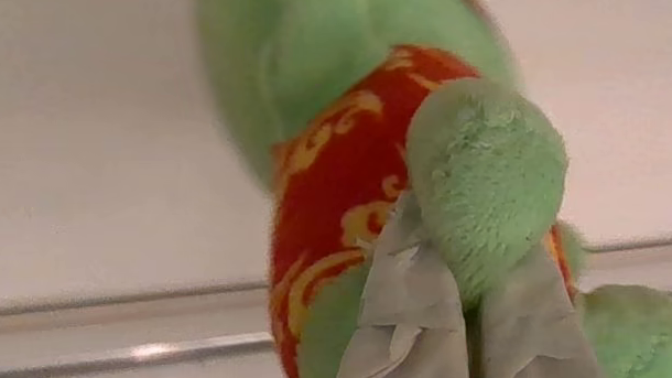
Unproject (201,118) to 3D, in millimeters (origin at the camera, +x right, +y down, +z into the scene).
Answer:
(-68, -35, 379)

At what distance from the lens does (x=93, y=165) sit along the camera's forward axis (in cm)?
36.3

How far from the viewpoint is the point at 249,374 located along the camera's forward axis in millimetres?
348

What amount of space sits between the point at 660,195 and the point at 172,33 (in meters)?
0.288

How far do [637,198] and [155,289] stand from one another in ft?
0.886

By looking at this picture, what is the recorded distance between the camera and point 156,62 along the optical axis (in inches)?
15.15

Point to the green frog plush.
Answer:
[350, 101]

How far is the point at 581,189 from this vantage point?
40.1 centimetres

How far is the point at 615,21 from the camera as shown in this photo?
1.445 ft

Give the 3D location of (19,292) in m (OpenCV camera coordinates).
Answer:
(-0.145, 0.048, 0.340)

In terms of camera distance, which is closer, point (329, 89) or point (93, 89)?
point (329, 89)

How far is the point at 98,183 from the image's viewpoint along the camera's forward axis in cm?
36.0

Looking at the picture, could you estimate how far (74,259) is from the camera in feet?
1.141

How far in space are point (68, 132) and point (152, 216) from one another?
0.192 ft

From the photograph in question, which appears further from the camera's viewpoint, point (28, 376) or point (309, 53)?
point (28, 376)

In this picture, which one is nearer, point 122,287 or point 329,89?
point 329,89

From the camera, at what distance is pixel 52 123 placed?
0.367 meters
